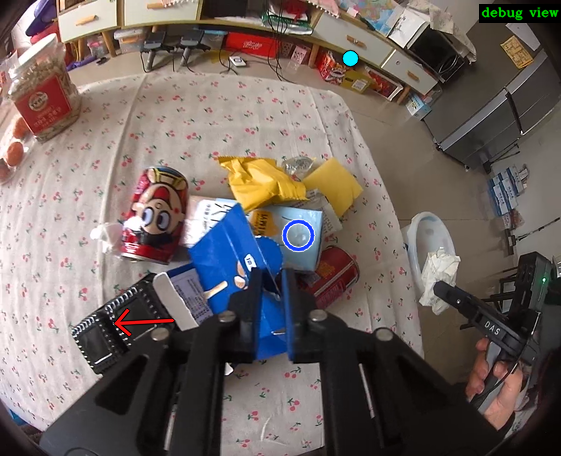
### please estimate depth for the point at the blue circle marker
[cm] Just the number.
16.5

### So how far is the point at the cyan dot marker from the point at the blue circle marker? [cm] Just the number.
153.0

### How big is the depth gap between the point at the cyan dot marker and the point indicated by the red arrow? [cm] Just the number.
96.0

